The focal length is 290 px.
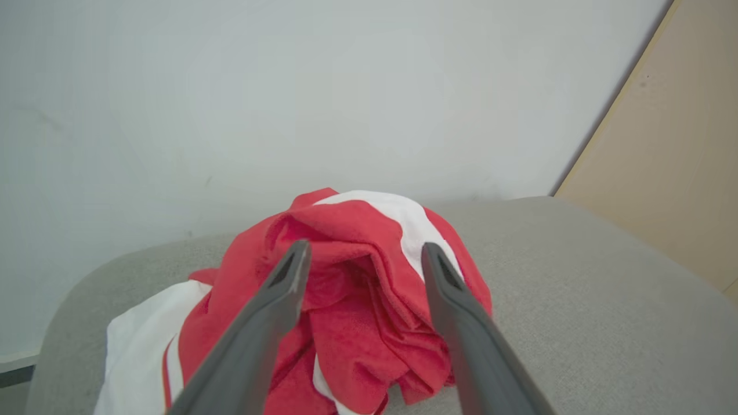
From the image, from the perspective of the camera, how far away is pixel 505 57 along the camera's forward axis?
1.800 ft

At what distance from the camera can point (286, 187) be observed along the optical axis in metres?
0.472

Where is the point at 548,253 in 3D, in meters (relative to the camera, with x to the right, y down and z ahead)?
(0.263, 0.068, 0.408)

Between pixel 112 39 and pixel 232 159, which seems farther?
pixel 232 159

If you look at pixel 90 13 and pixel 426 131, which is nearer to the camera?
pixel 90 13

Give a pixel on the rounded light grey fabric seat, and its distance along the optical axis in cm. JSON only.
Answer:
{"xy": [578, 299], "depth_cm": 32.6}

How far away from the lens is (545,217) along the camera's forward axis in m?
0.529

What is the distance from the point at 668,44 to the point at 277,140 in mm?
908

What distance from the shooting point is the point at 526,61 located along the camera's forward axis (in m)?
0.581

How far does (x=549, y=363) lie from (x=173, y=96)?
485 millimetres

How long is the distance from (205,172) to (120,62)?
149 mm

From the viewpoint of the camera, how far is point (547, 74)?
0.634m

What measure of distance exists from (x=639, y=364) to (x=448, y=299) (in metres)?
0.332

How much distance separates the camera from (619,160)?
778 mm

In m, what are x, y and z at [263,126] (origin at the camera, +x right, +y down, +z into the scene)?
(-0.150, -0.114, 0.403)

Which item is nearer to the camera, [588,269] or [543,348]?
[543,348]

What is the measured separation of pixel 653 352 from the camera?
0.276m

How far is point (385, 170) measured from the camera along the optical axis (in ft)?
1.831
